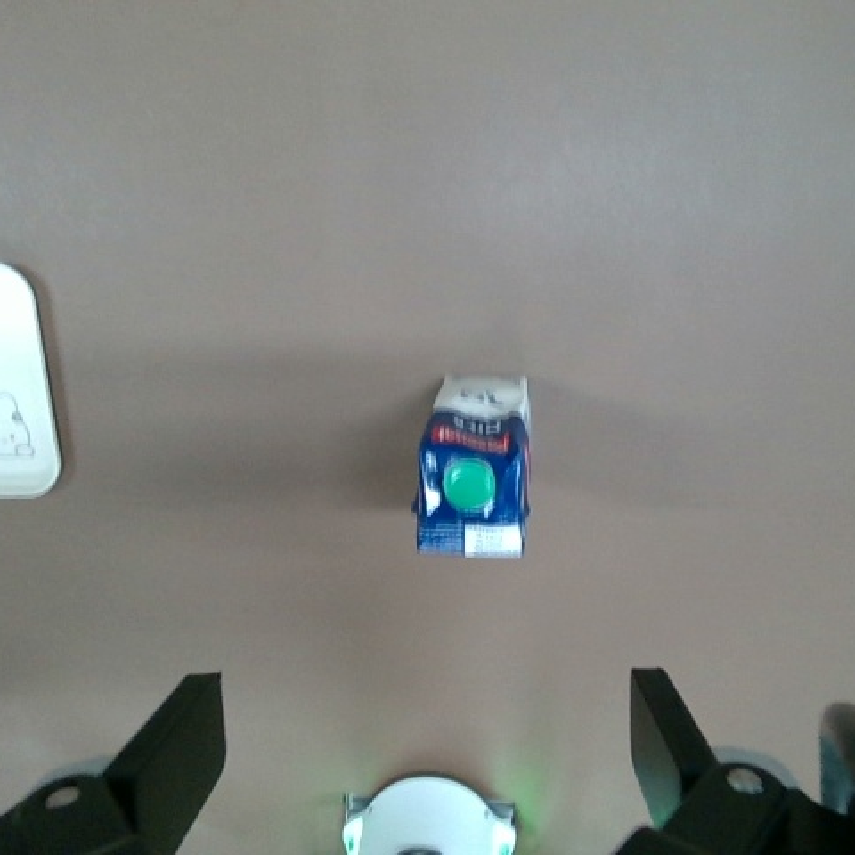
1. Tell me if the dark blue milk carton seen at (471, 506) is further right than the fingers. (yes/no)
Yes.
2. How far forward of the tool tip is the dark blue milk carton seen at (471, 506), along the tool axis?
Ignoring sideways offset, the dark blue milk carton seen at (471, 506) is ahead of the fingertips along the tool axis by 261 mm.
